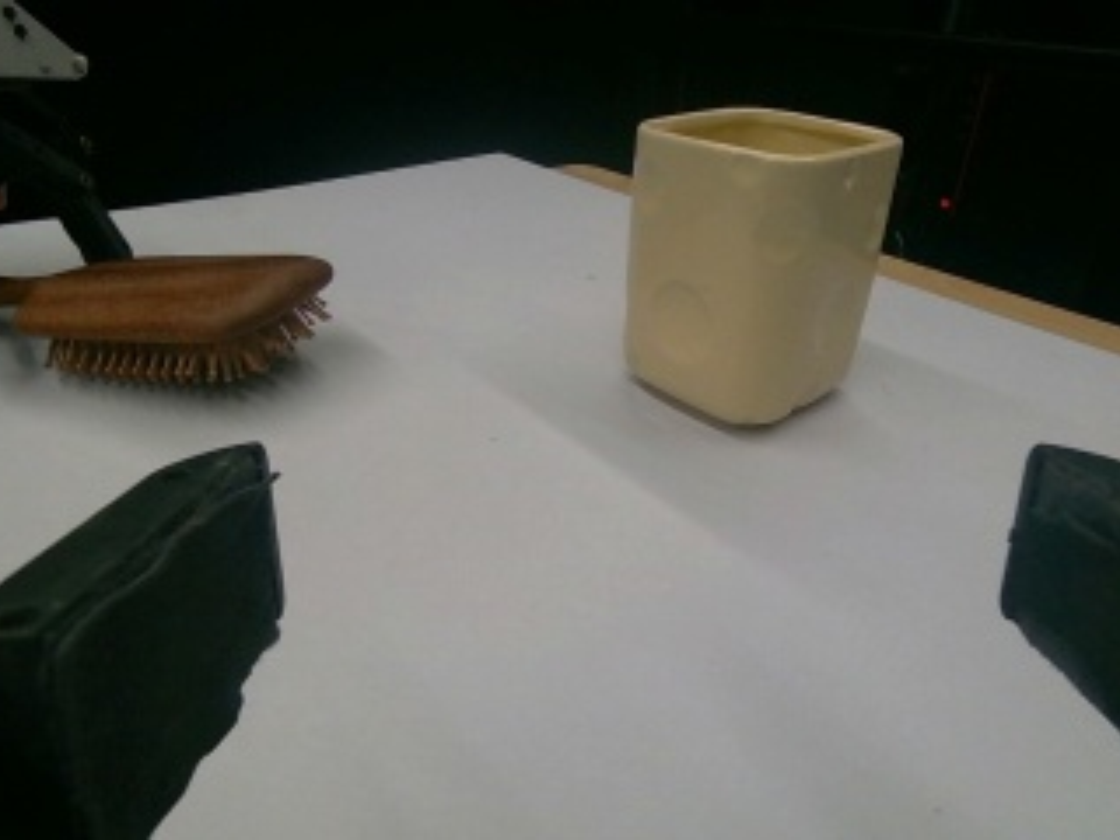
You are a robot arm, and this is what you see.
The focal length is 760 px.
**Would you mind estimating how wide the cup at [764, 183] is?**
9.5 centimeters

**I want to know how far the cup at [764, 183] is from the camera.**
25.4 centimeters

